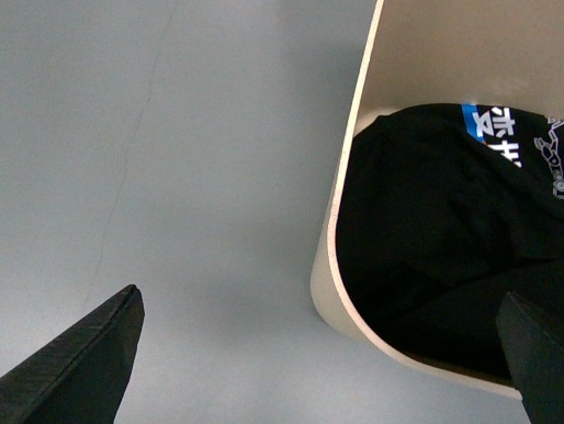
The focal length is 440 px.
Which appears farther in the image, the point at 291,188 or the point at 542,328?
the point at 291,188

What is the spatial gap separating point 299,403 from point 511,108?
12.67 inches

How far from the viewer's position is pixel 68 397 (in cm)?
7.0

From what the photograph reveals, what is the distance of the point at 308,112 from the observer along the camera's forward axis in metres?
0.44

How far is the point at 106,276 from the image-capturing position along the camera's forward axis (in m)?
0.39

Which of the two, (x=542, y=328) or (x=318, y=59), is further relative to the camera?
(x=318, y=59)

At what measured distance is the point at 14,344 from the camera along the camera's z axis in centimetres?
37.2

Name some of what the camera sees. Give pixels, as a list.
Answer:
- hamper [349, 173]

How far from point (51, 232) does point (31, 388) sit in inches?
14.91

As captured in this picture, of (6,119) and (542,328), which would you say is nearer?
(542,328)

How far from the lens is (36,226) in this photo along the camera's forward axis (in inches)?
15.85

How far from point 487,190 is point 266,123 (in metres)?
0.21

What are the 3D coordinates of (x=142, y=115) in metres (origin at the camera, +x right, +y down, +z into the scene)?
(-0.140, -0.096, 0.437)

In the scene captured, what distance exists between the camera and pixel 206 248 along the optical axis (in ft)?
1.31

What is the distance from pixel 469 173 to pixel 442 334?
5.75 inches

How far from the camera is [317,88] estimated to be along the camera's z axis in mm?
449

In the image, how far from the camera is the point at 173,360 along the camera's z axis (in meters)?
0.37

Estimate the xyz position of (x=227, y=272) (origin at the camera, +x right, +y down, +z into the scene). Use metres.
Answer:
(-0.049, 0.055, 0.392)
